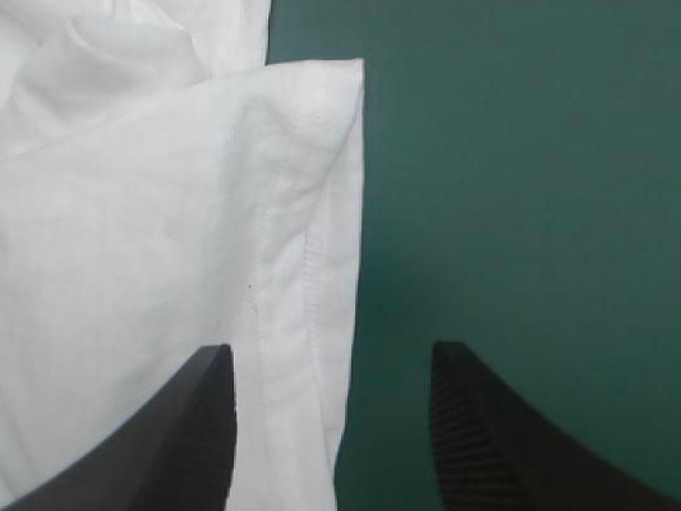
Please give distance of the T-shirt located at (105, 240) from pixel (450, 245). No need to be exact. 12cm.
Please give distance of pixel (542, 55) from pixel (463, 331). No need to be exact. 10cm.
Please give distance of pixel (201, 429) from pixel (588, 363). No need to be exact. 17cm.
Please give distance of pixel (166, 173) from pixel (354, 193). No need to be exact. 6cm.
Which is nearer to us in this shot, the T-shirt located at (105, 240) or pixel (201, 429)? Pixel (201, 429).
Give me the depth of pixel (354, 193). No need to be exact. 22cm.
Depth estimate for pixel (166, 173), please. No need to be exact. 20cm.
